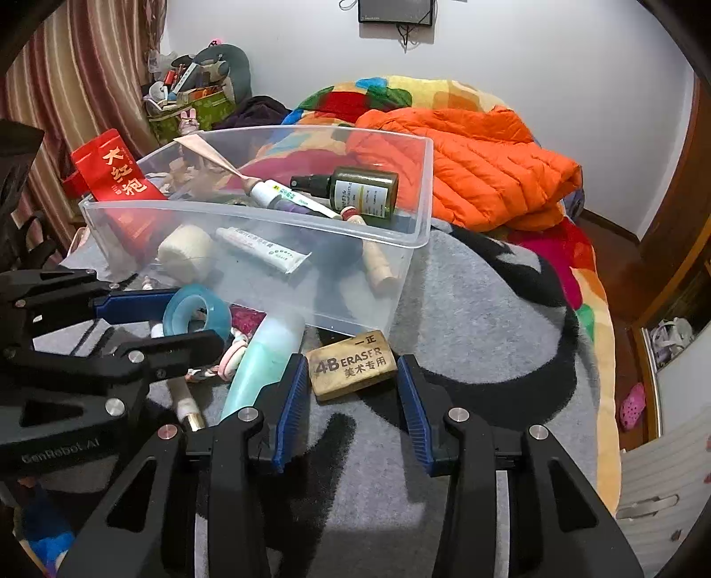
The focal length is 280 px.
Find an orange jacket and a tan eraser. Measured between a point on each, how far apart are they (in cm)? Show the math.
Orange jacket: pixel (489, 169), depth ≈ 36.1 cm
Tan eraser: pixel (353, 362), depth ≈ 12.3 cm
Gap in the image plane ≈ 31.7 cm
Depth gap = 36.1 - 12.3 = 23.8 cm
Distance = √(gap in the image plane² + depth gap²) = √(31.7² + 23.8²) = 39.6 cm
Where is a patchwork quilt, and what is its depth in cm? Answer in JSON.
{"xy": [399, 88], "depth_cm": 65.6}
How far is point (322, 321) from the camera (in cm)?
14.8
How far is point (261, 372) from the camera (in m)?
0.116
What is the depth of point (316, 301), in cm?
13.7
